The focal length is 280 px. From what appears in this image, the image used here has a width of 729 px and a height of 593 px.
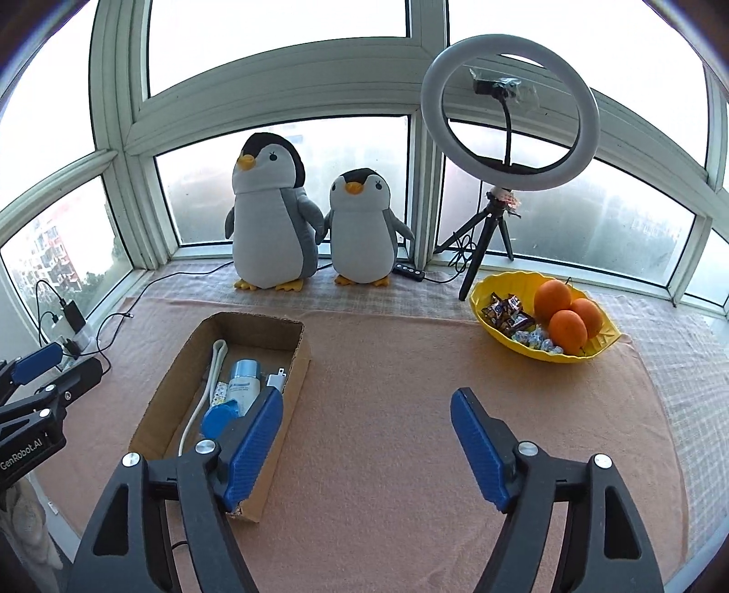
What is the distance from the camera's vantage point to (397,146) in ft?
1.51

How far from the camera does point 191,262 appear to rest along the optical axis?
0.64 m

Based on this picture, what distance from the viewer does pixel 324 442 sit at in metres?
0.31

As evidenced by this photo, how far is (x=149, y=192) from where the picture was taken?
513 millimetres

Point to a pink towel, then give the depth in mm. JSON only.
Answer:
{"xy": [387, 411], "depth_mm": 340}

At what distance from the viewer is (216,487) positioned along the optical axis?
61mm

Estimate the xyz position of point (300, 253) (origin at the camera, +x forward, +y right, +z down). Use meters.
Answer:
(0.505, -0.122, -0.119)

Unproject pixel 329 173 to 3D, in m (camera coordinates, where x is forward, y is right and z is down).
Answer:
(0.512, -0.073, -0.290)

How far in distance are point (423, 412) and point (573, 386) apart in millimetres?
251

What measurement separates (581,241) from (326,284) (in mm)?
612

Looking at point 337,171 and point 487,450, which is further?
point 337,171

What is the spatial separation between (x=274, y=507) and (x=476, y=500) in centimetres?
22.2

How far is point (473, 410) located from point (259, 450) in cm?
7.8

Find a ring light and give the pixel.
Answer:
[510, 119]

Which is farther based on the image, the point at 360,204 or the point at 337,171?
the point at 337,171

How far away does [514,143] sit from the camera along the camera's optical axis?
0.41 m

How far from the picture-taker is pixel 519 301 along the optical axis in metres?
0.44

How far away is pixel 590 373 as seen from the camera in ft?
1.16

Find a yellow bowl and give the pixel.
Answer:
(501, 292)

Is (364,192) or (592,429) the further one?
(364,192)
